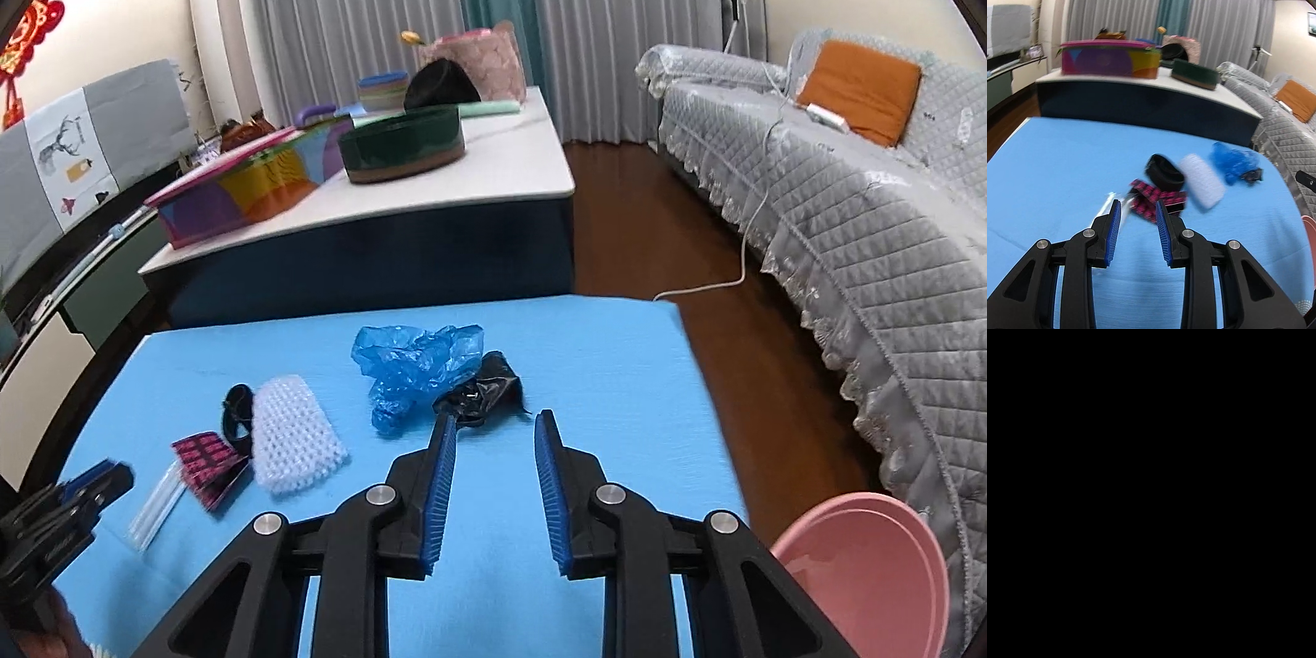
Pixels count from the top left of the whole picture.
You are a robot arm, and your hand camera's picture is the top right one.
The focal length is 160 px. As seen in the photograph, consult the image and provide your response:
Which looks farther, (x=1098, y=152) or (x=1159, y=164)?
(x=1098, y=152)

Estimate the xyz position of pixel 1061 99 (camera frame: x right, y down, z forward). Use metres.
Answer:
(-0.209, -0.156, 0.301)

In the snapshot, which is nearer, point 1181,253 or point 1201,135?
point 1181,253

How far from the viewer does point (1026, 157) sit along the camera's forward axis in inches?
8.33

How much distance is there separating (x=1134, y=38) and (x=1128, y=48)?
184.2 cm

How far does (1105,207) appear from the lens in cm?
18.6

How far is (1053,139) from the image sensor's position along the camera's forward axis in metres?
0.259

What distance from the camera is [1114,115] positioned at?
0.334 metres

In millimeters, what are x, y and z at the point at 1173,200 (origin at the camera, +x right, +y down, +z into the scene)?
(26, 42, 179)

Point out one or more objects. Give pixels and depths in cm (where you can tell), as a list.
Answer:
- wrapper (1151, 200): 18.0 cm
- sleeve (1111, 202)

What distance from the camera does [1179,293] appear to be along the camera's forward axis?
0.124 m

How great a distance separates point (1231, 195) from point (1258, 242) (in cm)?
9.6

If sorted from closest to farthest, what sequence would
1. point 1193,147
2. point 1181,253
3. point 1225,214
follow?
point 1181,253 < point 1225,214 < point 1193,147

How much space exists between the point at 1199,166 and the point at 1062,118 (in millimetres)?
333

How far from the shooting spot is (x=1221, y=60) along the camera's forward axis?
5.390 feet

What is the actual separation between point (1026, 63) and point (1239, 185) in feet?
5.635

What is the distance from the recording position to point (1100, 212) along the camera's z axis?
17.9cm

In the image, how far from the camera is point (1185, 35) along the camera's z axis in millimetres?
1469
